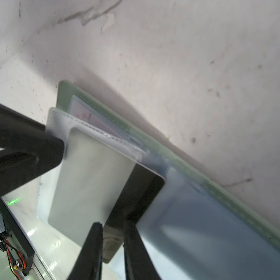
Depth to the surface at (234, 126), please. 7.1 centimetres
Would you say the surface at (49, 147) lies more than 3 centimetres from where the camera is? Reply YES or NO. YES
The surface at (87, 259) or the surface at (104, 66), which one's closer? the surface at (87, 259)
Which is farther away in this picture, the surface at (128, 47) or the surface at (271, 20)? the surface at (128, 47)
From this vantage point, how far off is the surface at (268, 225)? 7.3 centimetres
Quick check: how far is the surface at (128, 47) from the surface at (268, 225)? 9.2 centimetres
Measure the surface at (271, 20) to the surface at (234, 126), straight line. 3.3 centimetres
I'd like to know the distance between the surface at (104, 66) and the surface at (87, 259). 8.9 centimetres
